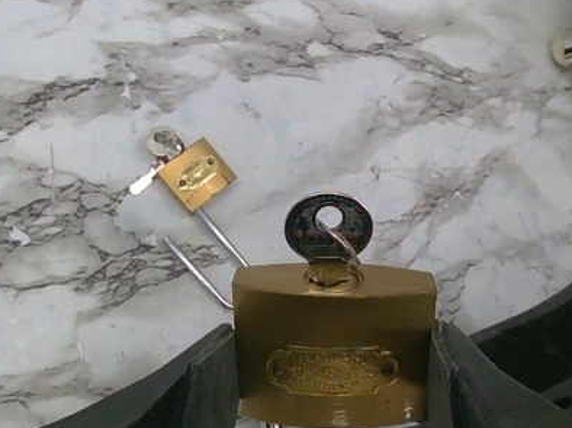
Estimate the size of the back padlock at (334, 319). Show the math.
Real span ≈ 5.6 cm
Edge pixels: (334, 193), (334, 427)
Span in pixels = 427 - 193 = 234 px
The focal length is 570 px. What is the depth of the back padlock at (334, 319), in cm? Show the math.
Depth = focal length · real span / span in pixels = 570 · 5.6 / 234 = 13.6 cm
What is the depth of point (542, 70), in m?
0.406
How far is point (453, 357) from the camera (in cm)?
11.8
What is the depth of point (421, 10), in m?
0.369
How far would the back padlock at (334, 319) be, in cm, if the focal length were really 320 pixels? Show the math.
Depth = focal length · real span / span in pixels = 320 · 5.6 / 234 = 7.7 cm
